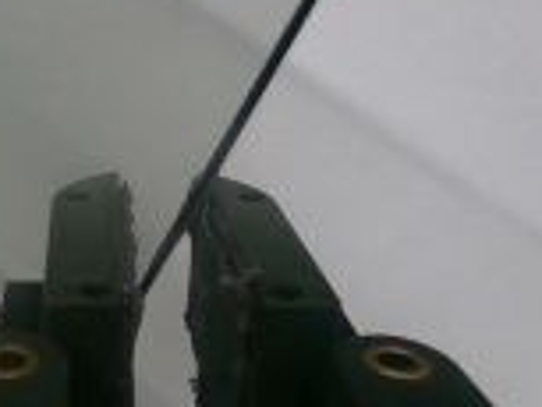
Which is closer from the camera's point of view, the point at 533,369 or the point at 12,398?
the point at 12,398

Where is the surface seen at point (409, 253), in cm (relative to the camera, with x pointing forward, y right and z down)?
(20.6, 3.3, 1.2)

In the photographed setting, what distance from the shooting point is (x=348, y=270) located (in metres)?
0.198

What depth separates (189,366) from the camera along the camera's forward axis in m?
0.172

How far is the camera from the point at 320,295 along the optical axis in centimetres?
8.1

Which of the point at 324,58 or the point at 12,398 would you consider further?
the point at 324,58

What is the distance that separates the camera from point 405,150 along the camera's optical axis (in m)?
0.224

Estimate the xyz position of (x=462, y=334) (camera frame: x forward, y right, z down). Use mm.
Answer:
(198, 43, 31)

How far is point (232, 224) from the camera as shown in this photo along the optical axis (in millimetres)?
95

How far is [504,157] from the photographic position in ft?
0.761

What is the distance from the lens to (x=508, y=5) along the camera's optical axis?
0.880 ft

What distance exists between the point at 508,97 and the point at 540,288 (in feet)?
0.204

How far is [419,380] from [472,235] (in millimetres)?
145

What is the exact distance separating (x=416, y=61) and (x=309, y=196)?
63mm

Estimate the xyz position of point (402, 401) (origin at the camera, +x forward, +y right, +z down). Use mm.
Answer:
(70, 11, 17)

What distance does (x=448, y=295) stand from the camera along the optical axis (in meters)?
0.203

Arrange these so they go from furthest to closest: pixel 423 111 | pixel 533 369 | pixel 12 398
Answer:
pixel 423 111
pixel 533 369
pixel 12 398

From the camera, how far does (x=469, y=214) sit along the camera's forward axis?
21.8cm

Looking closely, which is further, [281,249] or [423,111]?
[423,111]

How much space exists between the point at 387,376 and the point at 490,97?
0.601 feet

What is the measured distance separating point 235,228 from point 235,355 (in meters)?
0.019

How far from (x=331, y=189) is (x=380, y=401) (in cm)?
14.2

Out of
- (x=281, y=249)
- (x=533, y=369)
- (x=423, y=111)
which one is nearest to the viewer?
(x=281, y=249)
